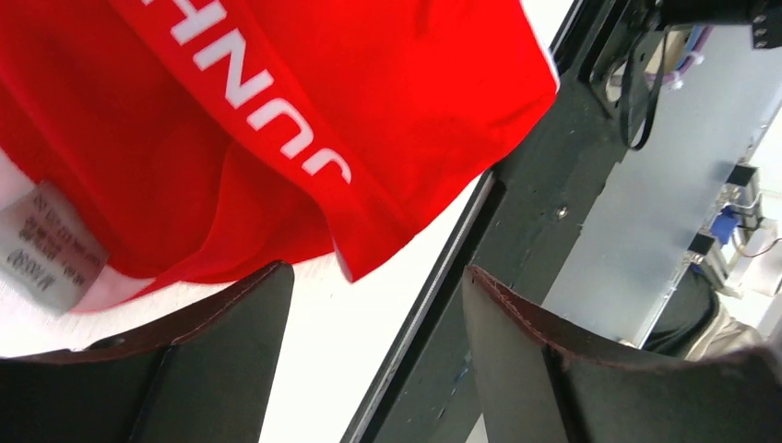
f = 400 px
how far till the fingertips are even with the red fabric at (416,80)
Approximately 82 millimetres.
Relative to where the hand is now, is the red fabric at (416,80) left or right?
Right, that's it.
